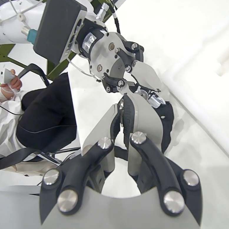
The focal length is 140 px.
Query: Give an estimate of the distance between the cylinder located at (153, 100) and point (43, 34). Round it. Use a full sentence.
Result: In the real scene, the cylinder located at (153, 100) and point (43, 34) are separated by 6 inches, point to point.
Query: Compute the norm of the vector from point (64, 94) to point (77, 90). Round it. Tell me briefly.
Result: Going straight from point (64, 94) to point (77, 90) covers 4 inches.
Query: What is the depth value of the cylinder located at (153, 100)? Round it. Use a full sentence.
Result: Seen from the camera, the cylinder located at (153, 100) lies at a depth of 8 inches.
Query: Which is the more distant of point (43, 34) and point (84, 167)? Use a full sentence.
Result: Looking at point (43, 34) and point (84, 167), the one further back is point (43, 34).
Query: Compute the depth of point (77, 90) in camera coordinates. Round it. Tell me briefly.
Result: The z-distance from the camera to point (77, 90) is 20 inches.
Query: Who's farther from the camera here, point (64, 94) or point (9, 209)? Use a full sentence.
Result: Between point (9, 209) and point (64, 94), the one that lies farther from the camera is point (64, 94).
